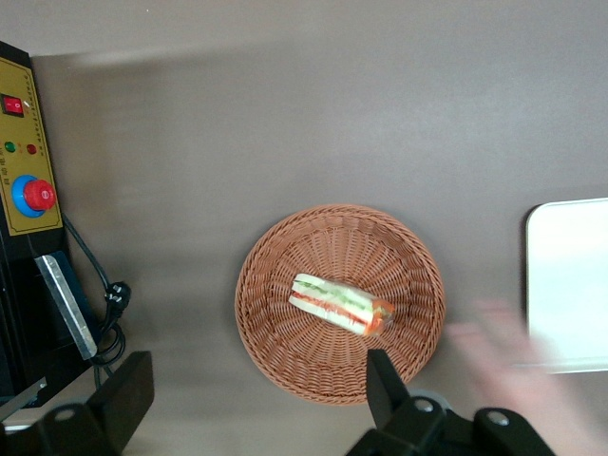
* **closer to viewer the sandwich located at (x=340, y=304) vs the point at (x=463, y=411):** the sandwich located at (x=340, y=304)
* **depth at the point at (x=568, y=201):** 533 mm
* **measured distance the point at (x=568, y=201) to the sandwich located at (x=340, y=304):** 369 mm
